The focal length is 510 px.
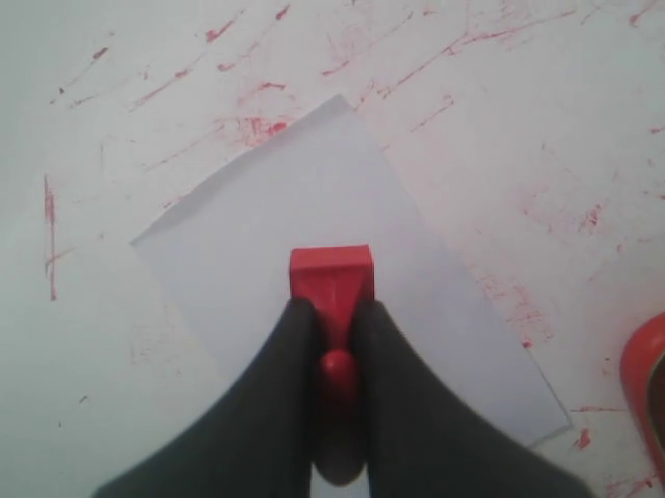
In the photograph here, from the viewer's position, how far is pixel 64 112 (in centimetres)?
19.8

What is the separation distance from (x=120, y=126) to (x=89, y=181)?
0.082ft

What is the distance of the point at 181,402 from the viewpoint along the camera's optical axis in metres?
0.208

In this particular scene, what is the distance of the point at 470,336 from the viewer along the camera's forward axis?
0.191 metres

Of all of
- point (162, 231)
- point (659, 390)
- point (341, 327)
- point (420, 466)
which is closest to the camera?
point (420, 466)

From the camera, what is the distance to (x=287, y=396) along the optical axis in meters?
0.082

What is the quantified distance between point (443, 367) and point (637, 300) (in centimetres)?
7.3

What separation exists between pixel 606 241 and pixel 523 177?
0.037 meters

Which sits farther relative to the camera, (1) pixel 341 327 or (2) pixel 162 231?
(2) pixel 162 231

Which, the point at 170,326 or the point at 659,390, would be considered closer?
the point at 659,390

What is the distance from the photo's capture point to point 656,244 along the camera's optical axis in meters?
0.181

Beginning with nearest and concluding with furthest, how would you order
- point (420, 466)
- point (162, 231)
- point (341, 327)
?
point (420, 466)
point (341, 327)
point (162, 231)

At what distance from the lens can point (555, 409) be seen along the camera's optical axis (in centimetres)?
19.2

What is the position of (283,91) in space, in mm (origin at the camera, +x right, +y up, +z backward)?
(-18, 50, -188)

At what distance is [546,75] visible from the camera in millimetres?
177

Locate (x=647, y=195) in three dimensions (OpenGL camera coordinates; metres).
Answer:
(0.109, 0.011, -0.179)

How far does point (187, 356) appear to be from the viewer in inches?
8.06

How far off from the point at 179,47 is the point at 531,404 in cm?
18.6

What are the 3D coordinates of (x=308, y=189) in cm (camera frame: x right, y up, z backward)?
(-0.9, 1.5, -19.1)

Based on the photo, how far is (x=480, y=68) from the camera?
0.587 ft

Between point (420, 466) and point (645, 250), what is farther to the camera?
point (645, 250)

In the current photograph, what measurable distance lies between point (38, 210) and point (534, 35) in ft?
0.642

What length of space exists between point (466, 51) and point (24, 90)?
16.6 centimetres
